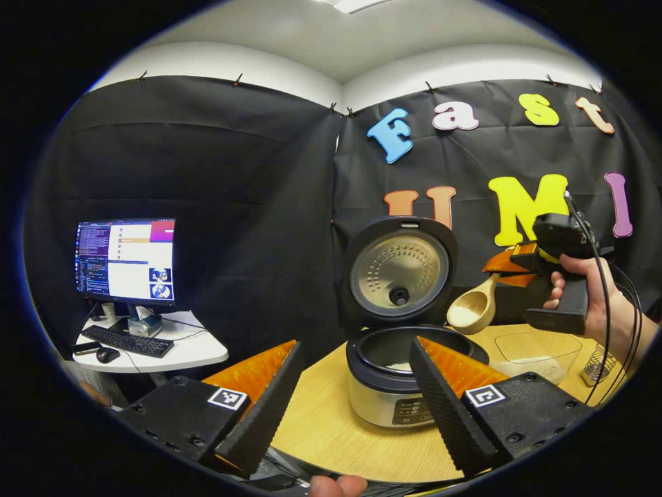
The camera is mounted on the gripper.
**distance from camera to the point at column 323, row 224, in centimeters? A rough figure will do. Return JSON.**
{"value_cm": 104}

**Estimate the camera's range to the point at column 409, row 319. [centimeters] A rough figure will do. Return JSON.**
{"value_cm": 40}

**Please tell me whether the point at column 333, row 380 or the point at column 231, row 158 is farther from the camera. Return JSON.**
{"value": "point at column 231, row 158"}

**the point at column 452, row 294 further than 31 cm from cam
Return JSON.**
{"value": true}

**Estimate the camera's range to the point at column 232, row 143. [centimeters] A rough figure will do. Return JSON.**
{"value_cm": 77}

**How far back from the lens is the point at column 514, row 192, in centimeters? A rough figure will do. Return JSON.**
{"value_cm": 54}

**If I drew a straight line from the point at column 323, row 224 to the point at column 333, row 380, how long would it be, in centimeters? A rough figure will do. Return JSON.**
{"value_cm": 79}

